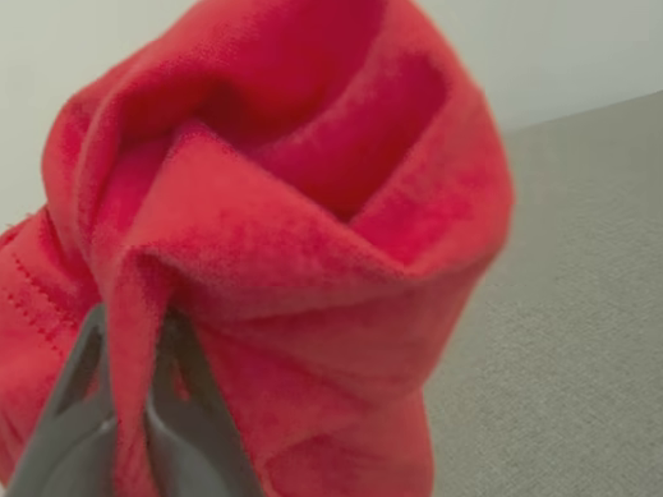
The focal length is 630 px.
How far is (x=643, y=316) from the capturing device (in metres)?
0.413

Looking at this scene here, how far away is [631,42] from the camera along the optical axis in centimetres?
94.5

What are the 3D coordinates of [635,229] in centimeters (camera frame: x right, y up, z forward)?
(21.1, 1.2, 50.9)

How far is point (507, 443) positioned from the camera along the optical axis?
0.312 meters

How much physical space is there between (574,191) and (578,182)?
1.8cm

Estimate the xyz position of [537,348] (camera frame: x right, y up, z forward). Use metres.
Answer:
(0.111, -0.056, 0.379)

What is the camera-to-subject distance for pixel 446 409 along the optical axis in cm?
32.6

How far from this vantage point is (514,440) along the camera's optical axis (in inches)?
12.38

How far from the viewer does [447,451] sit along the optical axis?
0.303m

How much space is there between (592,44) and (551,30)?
0.271 feet

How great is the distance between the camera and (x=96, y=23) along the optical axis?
52.0 cm

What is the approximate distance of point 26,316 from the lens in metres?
0.099

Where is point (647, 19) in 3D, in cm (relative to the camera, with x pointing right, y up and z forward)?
(39.6, 29.3, 94.1)

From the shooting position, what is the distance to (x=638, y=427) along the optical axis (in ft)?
1.082
